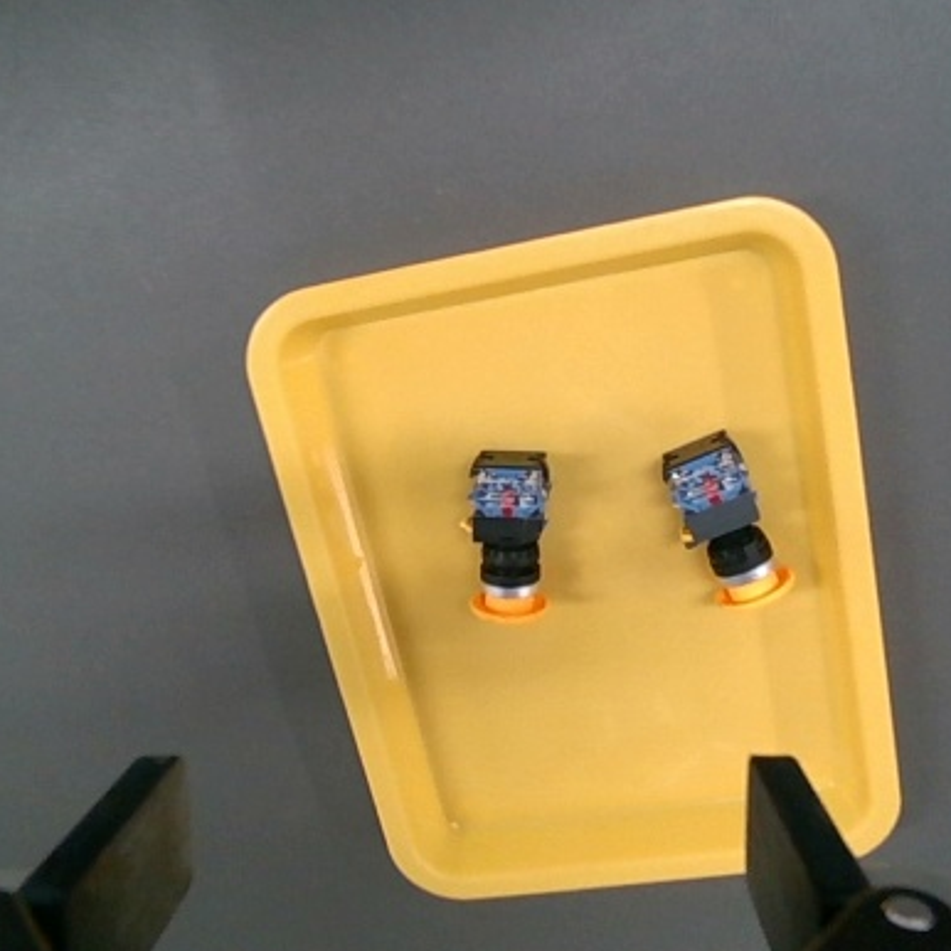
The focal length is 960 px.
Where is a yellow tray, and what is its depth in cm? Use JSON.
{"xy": [558, 752], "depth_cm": 51.3}
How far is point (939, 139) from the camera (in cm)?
40.7
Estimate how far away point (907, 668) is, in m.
0.477
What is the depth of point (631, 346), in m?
0.445
